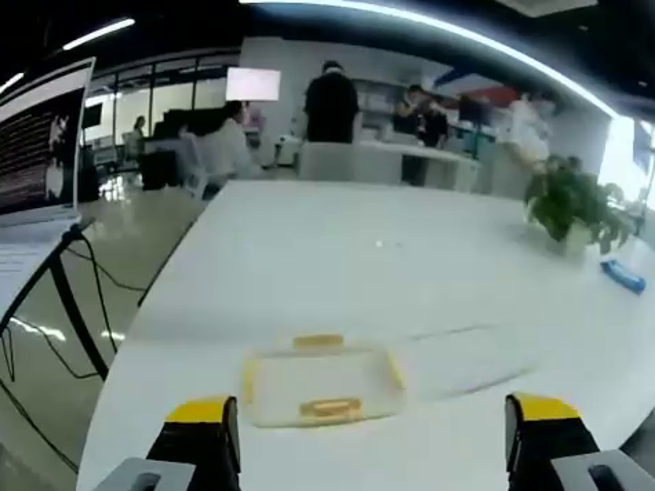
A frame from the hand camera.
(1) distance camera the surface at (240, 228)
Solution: ~71.5 centimetres.
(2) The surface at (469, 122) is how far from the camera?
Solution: ~365.7 centimetres.
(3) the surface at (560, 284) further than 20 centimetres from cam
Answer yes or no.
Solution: Yes.
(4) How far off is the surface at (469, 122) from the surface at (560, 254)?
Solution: ~372.4 centimetres.
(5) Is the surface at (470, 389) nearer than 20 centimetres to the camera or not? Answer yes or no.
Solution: No.
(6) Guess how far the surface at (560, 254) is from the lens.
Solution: ~69.9 centimetres.
